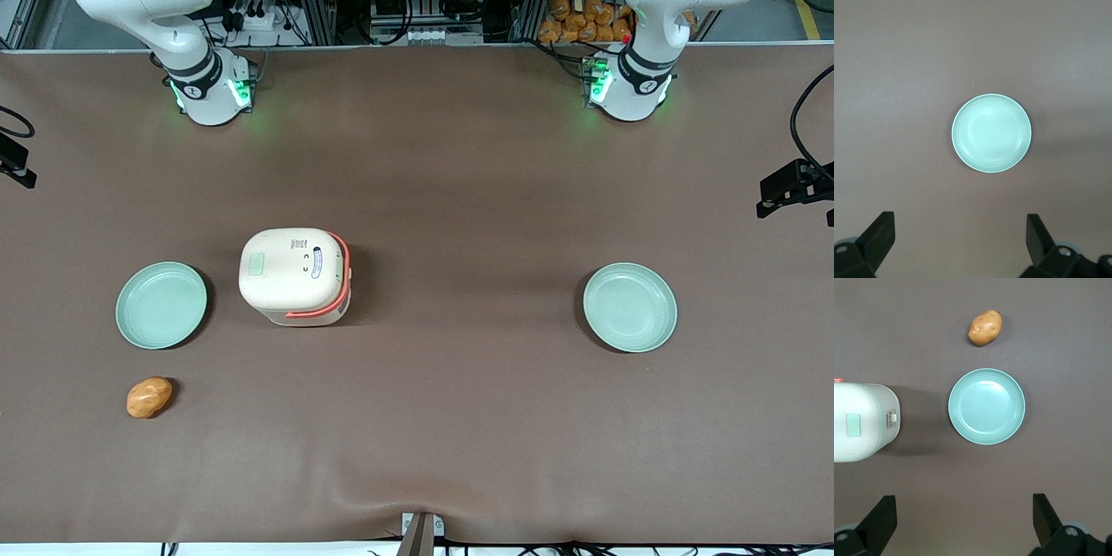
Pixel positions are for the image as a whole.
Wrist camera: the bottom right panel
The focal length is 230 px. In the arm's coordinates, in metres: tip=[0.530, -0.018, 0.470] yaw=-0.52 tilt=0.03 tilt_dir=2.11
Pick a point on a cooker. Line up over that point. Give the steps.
Cooker: pixel (839, 422)
Where the gripper would land: (982, 412)
Offset right in the image ≈ -0.272 m
Offset up in the image ≈ 0.006 m, ignoring height (the point only appears below the landing spot because of the viewpoint)
Image right, in the arm's axes = (cos(yaw), sin(yaw)) = (cos(-0.52), sin(-0.52)) = (0.868, -0.497)
Image up, in the arm's axes = (-sin(yaw), cos(yaw)) = (0.497, 0.868)
Move = offset right * image right + offset up * image up = -0.272 * (0.868, -0.497) + 0.006 * (0.497, 0.868) = (-0.233, 0.140) m
New position = tip + move = (0.530, -0.018) + (-0.233, 0.140) = (0.297, 0.122) m
Length of the move = sqrt((-0.233)^2 + 0.140^2) = 0.272 m
Lined up to begin with (within 0.02 m)? 0.272 >= 0.02, so no
